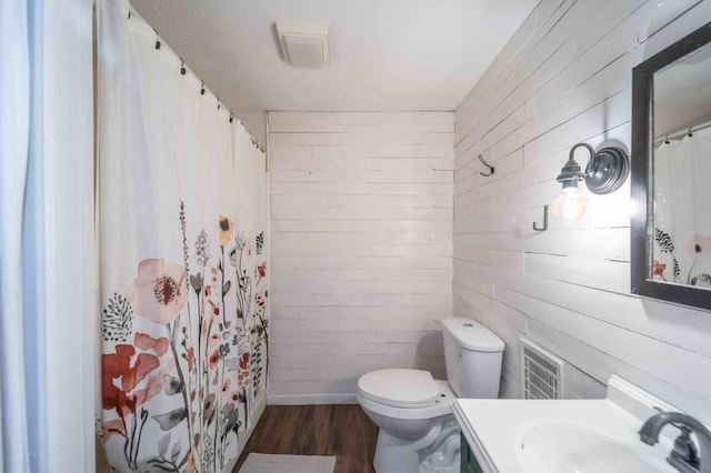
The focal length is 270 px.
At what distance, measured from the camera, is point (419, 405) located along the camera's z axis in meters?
1.37

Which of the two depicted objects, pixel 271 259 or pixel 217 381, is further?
pixel 271 259

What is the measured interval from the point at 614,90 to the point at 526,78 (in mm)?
502

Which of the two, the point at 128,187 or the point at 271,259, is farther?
the point at 271,259

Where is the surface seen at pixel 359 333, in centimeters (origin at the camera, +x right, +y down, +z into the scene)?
(3, 75, 211)

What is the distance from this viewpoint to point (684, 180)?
0.63 m

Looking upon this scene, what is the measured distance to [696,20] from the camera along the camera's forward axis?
0.60 m

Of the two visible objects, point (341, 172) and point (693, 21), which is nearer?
point (693, 21)

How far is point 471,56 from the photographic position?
1440 millimetres

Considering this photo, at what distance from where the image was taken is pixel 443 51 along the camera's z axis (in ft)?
4.59

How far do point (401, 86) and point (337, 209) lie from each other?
94 cm

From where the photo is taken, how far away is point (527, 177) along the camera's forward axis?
3.95 feet

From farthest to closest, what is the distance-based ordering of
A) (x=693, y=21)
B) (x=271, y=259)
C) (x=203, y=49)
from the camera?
1. (x=271, y=259)
2. (x=203, y=49)
3. (x=693, y=21)

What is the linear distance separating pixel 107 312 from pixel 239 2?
4.06 feet

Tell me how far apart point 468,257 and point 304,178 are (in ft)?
4.31

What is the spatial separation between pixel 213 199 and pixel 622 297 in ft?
4.81

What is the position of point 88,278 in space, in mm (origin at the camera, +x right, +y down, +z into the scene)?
(-624, 97, 637)

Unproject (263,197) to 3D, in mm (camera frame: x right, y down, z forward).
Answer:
(-659, -284, 1960)

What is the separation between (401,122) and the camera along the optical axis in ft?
6.85

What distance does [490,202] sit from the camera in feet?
5.01

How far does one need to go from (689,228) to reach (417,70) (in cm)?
139

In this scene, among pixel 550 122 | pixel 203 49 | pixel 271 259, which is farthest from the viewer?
pixel 271 259

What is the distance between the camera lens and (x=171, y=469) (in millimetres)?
878
